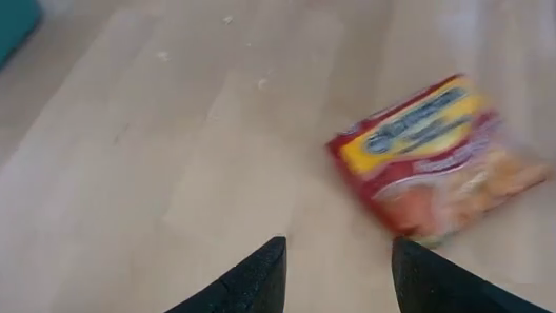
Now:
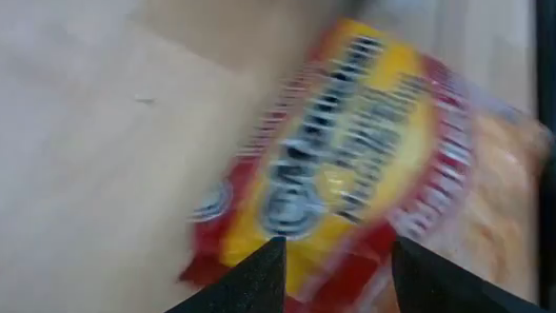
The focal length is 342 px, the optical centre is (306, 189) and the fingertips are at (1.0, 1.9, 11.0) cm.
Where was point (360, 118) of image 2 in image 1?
[428, 127]
